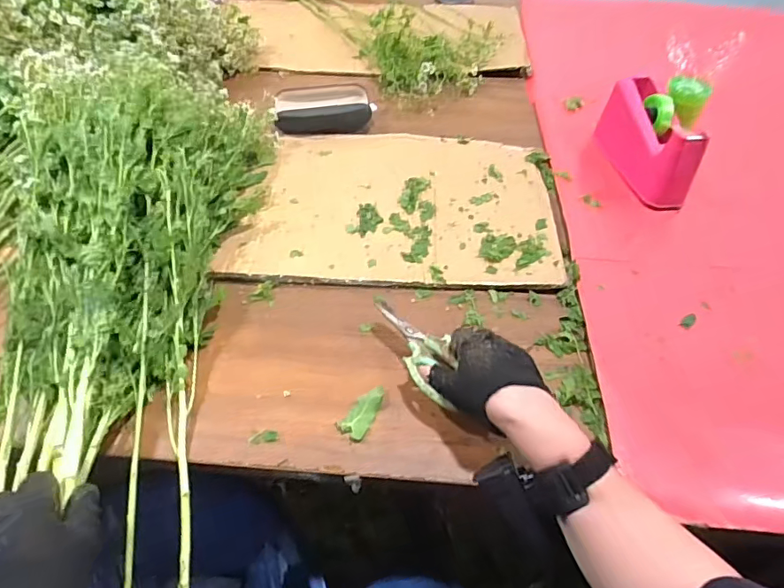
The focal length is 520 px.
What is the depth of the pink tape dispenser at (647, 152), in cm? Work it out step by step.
Opposite edges: (607, 102), (690, 186)
Real span ≈ 18.0 cm
Apparent span = √((690 − 607)² + (186 − 102)²) = 118 px
Distance = focal length × real span ÷ apparent span = 520 × 18.0 ÷ 118 = 79.3 cm
